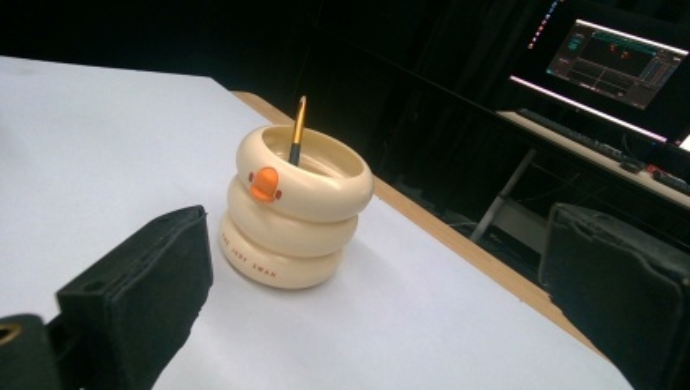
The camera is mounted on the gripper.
Distance of the lit monitor at x=612, y=64 from camera < 800mm?
Nope.

Which lies at the greater depth: the spot at pixel x=366, y=177 or the spot at pixel x=637, y=177?
The spot at pixel x=637, y=177.

Which is the more distant of the holder at x=295, y=213 and the brush at x=298, y=127?
The brush.

Camera distance of the spot at pixel x=480, y=49?
About 1901mm.

I'm trying to figure out if the spot at pixel x=443, y=207 or the spot at pixel x=218, y=171 is closer to the camera. Which?
The spot at pixel x=218, y=171.

